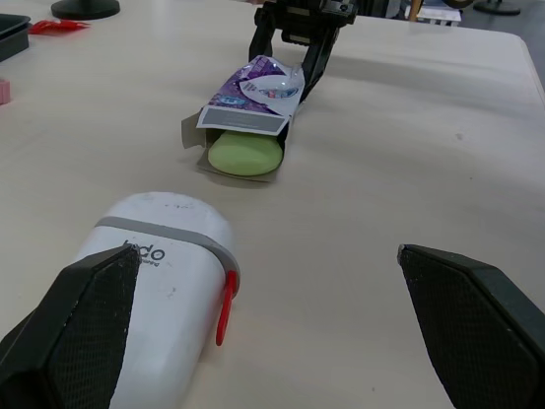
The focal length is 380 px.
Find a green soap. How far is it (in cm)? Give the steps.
Pixel: (244, 156)
Opposite edges: (208, 150), (282, 159)
Size in pixels = √((282 - 208)² + (159 - 150)²) = 75 px
Actual size ≈ 5.3 cm
Depth = focal length · actual size / size in pixels = 380 · 5.3 / 75 = 26.9 cm
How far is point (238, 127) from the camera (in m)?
0.266
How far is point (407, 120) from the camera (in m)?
0.352
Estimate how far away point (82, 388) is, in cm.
6.6
